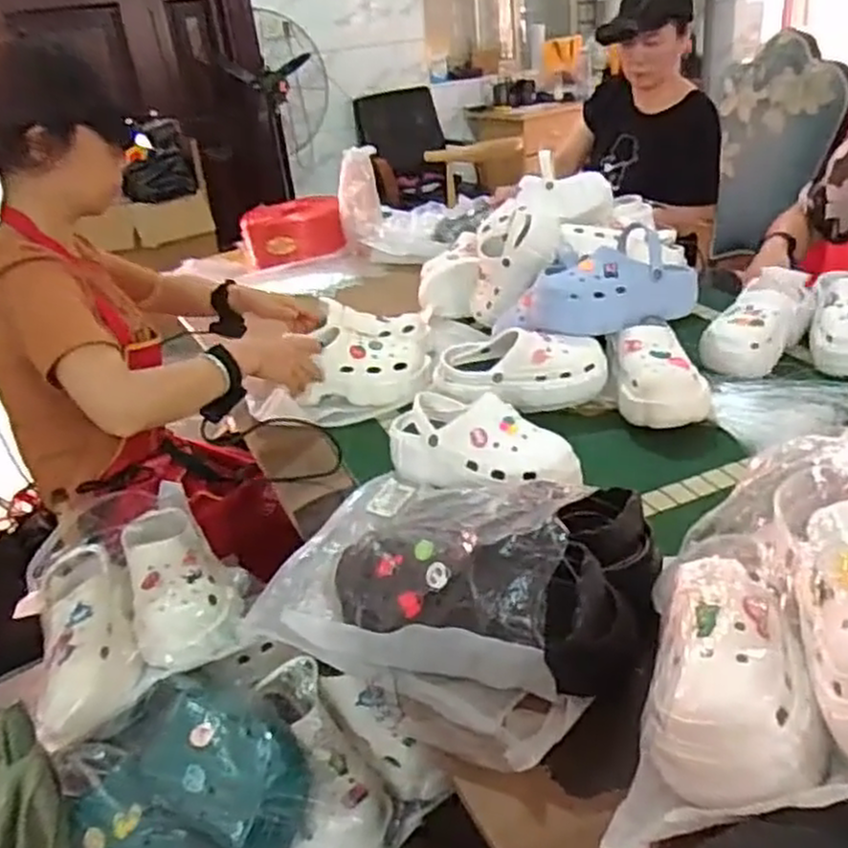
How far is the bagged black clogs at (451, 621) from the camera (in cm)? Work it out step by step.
Opposite edges: (243, 624), (655, 621)
Physical span ≈ 39.2 cm
Apparent span = √((655 − 243)² + (624 − 621)²) = 412 px
Focal length ≈ 750 px
Distance from the camera = focal length × physical span / apparent span = 750 × 39.2 / 412 = 71.4 cm
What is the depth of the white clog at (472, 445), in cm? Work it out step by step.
Opposite edges: (389, 445), (571, 445)
Physical span ≈ 22.5 cm
Apparent span = 571 − 389 = 182 px
Distance from the camera = focal length × physical span / apparent span = 750 × 22.5 / 182 = 92.7 cm
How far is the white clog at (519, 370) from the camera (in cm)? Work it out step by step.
Opposite edges: (438, 359), (606, 382)
Physical span ≈ 24.8 cm
Apparent span = √((606 − 438)² + (382 − 359)²) = 170 px
Distance from the camera = focal length × physical span / apparent span = 750 × 24.8 / 170 = 109.4 cm
